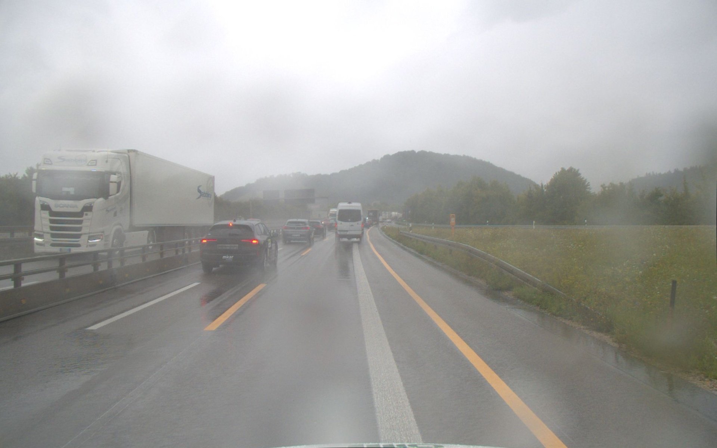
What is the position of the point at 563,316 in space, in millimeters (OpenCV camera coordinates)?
(3373, 1553, 10205)

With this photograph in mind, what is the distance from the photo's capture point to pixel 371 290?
42.5 ft

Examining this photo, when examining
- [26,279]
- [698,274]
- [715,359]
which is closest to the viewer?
[715,359]

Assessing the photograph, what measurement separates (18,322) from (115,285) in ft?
12.1

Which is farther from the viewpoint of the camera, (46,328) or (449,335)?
(46,328)

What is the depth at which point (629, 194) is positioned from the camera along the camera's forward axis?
63.4 meters

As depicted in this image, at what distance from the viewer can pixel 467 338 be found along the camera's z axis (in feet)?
25.7

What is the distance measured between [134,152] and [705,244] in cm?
2332

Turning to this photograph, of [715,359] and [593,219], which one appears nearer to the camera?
[715,359]

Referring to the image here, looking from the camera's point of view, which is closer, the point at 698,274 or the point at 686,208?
the point at 698,274

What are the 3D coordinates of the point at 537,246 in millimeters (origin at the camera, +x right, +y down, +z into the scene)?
(8881, 1282, 30834)

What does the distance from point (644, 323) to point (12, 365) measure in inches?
368

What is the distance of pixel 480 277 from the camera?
17.2 m

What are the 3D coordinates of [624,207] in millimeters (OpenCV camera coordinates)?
(27010, -1300, 62560)

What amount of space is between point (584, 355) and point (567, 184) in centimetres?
6864

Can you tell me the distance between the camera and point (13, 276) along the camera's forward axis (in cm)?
932

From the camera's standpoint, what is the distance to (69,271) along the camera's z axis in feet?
35.8

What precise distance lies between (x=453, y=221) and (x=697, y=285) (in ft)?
102

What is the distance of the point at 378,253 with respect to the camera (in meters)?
27.3

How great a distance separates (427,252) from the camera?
2868 centimetres

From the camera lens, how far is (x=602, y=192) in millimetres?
66382

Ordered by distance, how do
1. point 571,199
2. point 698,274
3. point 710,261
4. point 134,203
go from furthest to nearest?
point 571,199, point 134,203, point 710,261, point 698,274

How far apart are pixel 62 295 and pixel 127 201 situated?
13335 mm
